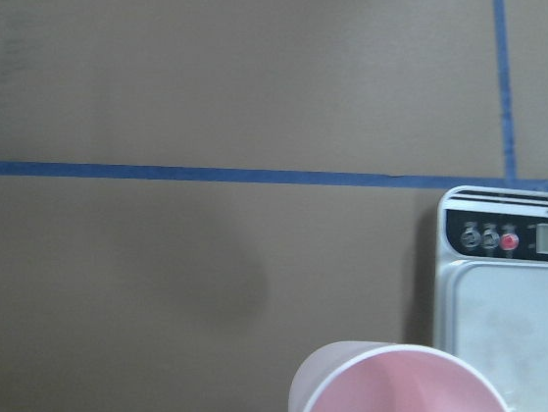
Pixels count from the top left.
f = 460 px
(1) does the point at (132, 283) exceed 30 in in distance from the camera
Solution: No
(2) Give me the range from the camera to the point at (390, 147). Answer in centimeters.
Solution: The depth of the point at (390, 147) is 35.9 cm.
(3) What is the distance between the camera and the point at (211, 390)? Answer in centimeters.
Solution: The range from the camera to the point at (211, 390) is 31.8 cm.
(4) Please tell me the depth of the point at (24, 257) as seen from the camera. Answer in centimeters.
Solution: The point at (24, 257) lies at roughly 31.8 cm from the camera.
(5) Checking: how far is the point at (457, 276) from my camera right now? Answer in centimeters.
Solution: The point at (457, 276) has a depth from the camera of 31.8 cm.
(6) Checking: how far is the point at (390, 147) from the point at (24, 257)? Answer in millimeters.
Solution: Straight-line distance, the point at (390, 147) to the point at (24, 257): 283 mm.
